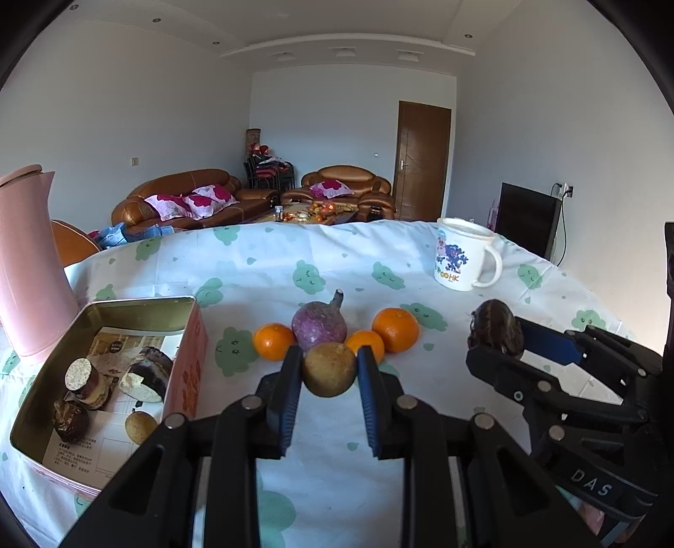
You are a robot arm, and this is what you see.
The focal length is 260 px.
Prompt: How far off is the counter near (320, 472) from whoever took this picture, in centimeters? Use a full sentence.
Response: Relative to the camera, the counter near (320, 472) sits at a depth of 13.5 cm.

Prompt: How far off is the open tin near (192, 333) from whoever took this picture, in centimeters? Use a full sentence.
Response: Relative to the camera, the open tin near (192, 333) sits at a depth of 19.4 cm.

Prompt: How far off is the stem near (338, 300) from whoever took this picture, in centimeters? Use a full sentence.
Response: Relative to the camera, the stem near (338, 300) sits at a depth of 23.0 cm.

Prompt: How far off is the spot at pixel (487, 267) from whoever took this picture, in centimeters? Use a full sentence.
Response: Relative to the camera, the spot at pixel (487, 267) sits at a depth of 36.9 cm.

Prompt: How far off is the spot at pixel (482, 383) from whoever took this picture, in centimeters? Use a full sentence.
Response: Relative to the camera, the spot at pixel (482, 383) sits at a depth of 20.1 cm.

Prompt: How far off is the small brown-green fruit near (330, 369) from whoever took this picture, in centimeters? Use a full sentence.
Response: Relative to the camera, the small brown-green fruit near (330, 369) sits at a depth of 10.4 cm.

